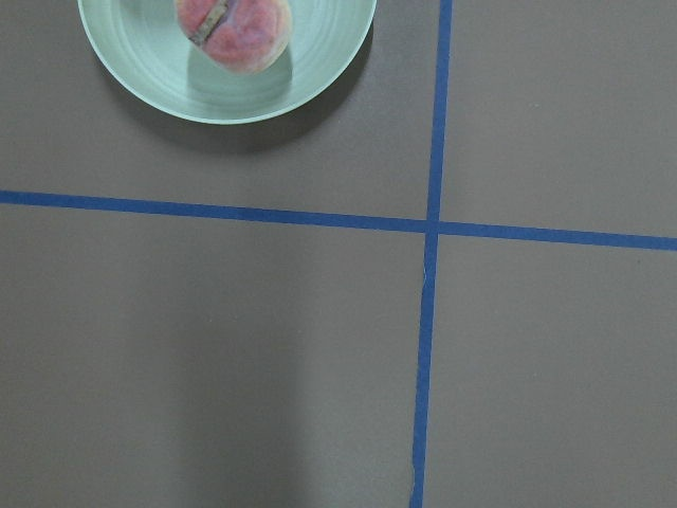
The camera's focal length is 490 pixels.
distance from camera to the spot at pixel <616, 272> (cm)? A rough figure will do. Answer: Roughly 40 cm.
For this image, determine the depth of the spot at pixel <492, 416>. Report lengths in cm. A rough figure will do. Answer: Roughly 39 cm.
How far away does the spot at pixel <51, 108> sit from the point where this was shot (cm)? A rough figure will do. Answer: Somewhere near 40 cm.
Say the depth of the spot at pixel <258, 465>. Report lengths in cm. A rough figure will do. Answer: I'd say 38 cm.
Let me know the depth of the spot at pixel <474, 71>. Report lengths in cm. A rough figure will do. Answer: I'd say 41 cm.
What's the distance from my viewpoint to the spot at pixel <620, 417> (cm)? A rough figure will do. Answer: It's 39 cm away.
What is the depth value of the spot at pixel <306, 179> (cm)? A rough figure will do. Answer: 40 cm, roughly.
